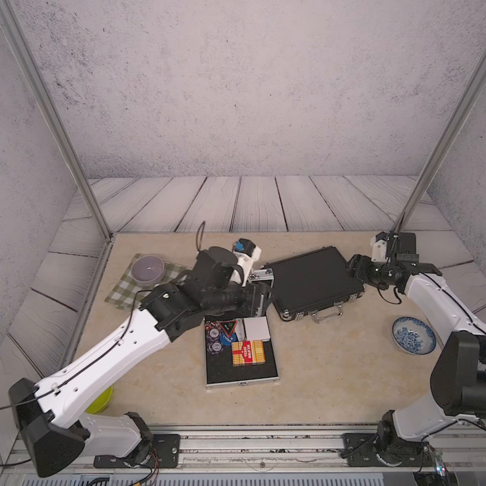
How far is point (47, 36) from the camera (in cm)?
76.3
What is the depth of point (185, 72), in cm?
83.0
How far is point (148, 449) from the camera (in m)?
0.670
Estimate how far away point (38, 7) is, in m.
0.718
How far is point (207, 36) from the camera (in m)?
0.768
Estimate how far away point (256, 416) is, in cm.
80.5
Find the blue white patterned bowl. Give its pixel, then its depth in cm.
(408, 335), 93.4 cm
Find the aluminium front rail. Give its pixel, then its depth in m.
(252, 452), 0.757 m
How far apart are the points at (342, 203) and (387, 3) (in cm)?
60.2
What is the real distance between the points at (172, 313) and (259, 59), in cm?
71.3
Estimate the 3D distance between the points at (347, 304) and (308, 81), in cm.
68.3
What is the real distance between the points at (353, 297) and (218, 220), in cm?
57.8
